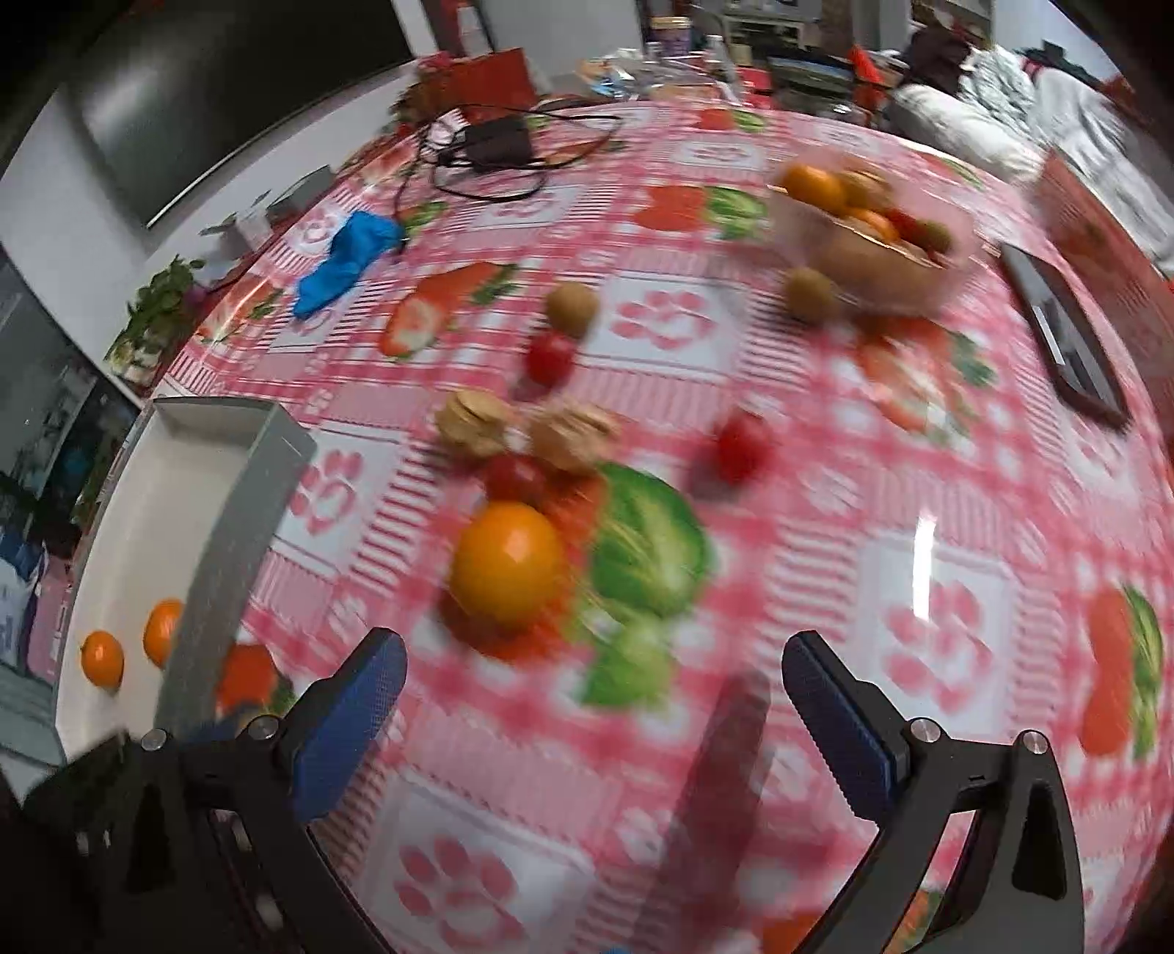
### To pick up the orange at (x=507, y=561), how wide is it across? (Unit: m) Reply in plain English.
The breadth of the orange at (x=507, y=561) is about 0.031 m.

### Which lies at the greater depth: the tray at (x=202, y=481) or the blue glove at (x=365, y=236)? Reply in plain English.
Of the pair the tray at (x=202, y=481) and the blue glove at (x=365, y=236), the one farther out is the blue glove.

